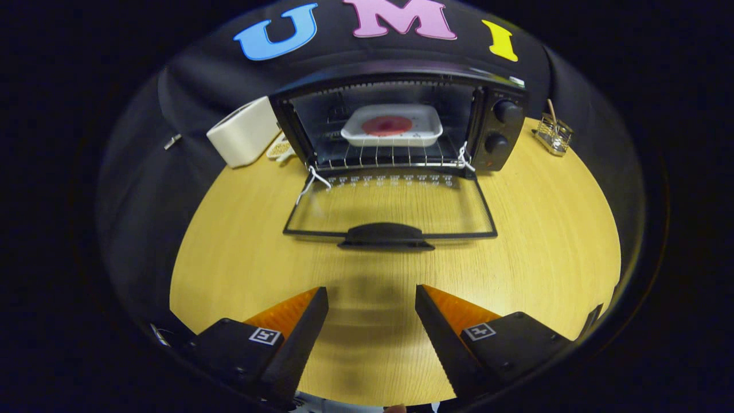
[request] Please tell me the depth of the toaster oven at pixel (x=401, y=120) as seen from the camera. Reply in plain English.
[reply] The toaster oven at pixel (x=401, y=120) lies at roughly 10.3 in from the camera.
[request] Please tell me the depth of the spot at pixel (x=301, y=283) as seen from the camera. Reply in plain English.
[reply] The spot at pixel (x=301, y=283) lies at roughly 8.6 in from the camera.
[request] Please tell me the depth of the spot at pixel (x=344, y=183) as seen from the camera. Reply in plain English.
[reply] The spot at pixel (x=344, y=183) lies at roughly 11.9 in from the camera.
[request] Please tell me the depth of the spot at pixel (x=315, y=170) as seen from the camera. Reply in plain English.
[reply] The spot at pixel (x=315, y=170) lies at roughly 10.7 in from the camera.
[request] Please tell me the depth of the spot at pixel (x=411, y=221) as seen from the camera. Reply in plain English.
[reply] The spot at pixel (x=411, y=221) lies at roughly 9.9 in from the camera.
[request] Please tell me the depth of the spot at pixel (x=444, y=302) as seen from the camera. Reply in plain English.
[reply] The spot at pixel (x=444, y=302) lies at roughly 4.3 in from the camera.
